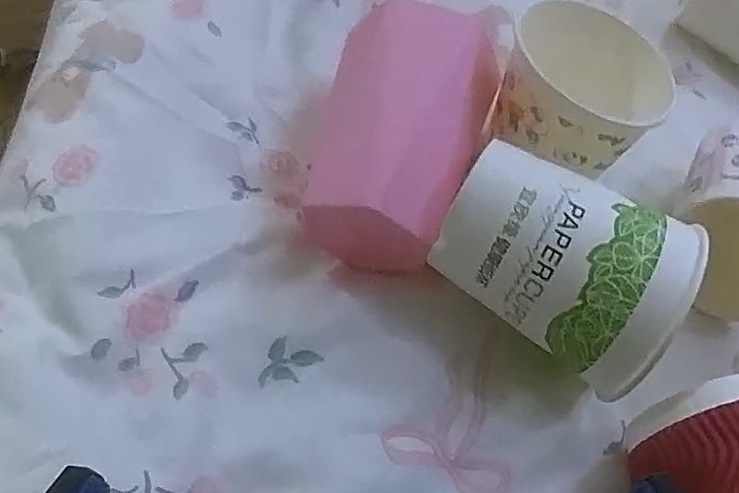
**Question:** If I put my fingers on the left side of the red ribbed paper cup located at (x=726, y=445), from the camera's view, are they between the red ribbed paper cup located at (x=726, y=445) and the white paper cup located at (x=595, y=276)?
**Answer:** yes

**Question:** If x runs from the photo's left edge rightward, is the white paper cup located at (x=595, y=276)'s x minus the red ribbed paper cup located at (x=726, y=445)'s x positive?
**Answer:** no

